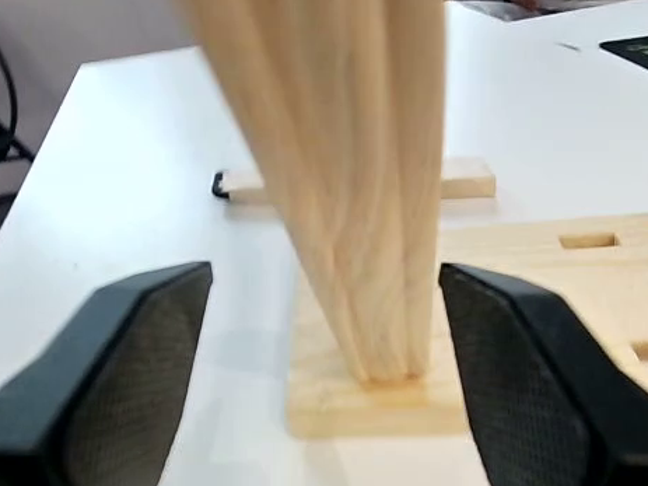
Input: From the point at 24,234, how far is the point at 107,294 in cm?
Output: 36.8 centimetres
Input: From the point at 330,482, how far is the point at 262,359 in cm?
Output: 7.8 centimetres
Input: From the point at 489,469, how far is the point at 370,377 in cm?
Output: 12.2 centimetres
